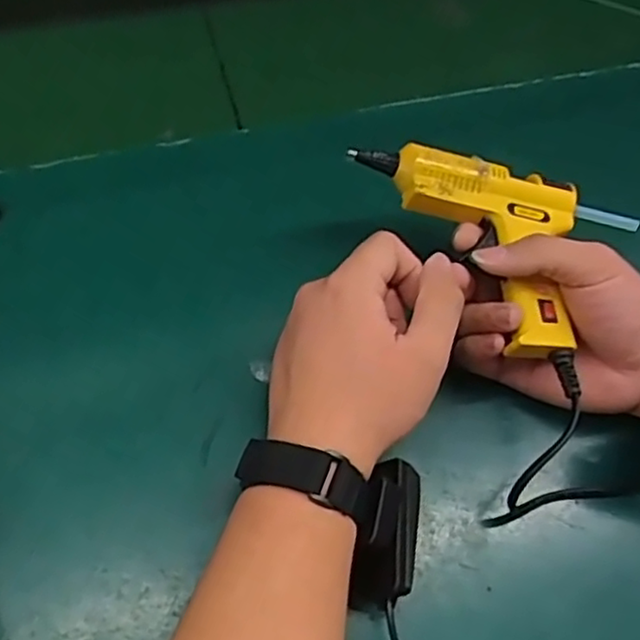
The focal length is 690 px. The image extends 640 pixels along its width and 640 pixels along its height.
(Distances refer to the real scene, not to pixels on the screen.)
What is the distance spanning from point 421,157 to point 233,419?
0.20 metres

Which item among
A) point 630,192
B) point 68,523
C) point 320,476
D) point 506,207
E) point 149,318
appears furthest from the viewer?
point 630,192

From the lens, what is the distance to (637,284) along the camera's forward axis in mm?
387

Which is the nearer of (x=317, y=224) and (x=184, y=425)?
(x=184, y=425)

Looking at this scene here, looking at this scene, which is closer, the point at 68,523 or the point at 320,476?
the point at 320,476

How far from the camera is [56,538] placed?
378mm

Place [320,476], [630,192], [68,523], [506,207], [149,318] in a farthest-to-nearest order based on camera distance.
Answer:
1. [630,192]
2. [149,318]
3. [506,207]
4. [68,523]
5. [320,476]

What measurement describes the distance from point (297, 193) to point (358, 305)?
0.18 metres

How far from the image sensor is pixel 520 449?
1.392 feet

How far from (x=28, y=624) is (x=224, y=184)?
309 mm

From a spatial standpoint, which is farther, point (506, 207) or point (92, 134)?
point (92, 134)

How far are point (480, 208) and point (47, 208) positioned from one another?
0.979 ft

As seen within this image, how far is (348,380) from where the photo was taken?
0.34m

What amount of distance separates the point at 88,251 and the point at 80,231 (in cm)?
1.6

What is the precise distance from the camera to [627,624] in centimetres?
38.7

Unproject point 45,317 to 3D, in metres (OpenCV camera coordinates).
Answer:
(-0.184, -0.001, 0.453)

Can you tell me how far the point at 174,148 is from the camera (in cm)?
51.4

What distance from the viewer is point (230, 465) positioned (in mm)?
402

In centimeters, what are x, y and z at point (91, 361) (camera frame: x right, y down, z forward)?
(-14.9, 2.7, 44.1)

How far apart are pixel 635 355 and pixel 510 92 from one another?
268 mm

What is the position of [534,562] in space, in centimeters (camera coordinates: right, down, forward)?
(12.3, 13.9, 39.7)

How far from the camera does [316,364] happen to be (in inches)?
13.79

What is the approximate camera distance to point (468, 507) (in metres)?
0.41
